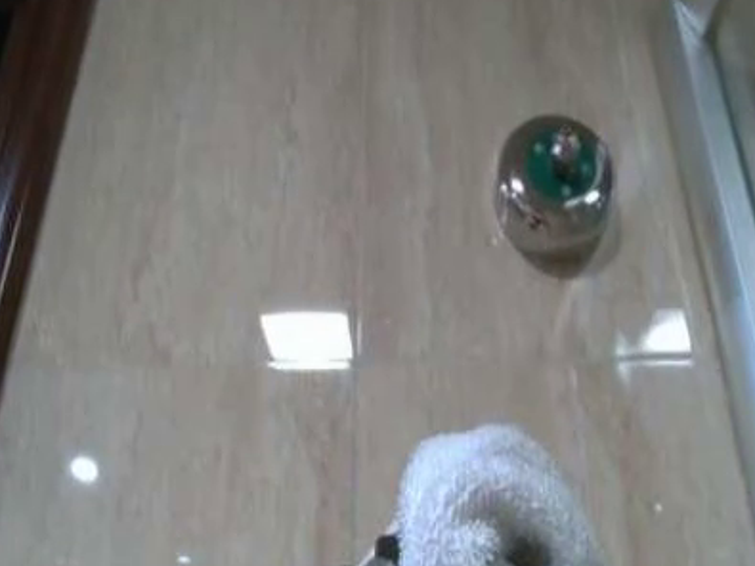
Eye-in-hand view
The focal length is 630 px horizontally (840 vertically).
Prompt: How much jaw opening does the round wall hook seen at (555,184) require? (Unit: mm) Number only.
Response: 86

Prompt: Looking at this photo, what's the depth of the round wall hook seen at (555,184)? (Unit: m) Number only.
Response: 0.465

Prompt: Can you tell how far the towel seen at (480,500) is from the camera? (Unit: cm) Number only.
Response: 17.9

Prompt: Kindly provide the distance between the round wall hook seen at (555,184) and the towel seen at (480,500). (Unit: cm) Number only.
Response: 32.6

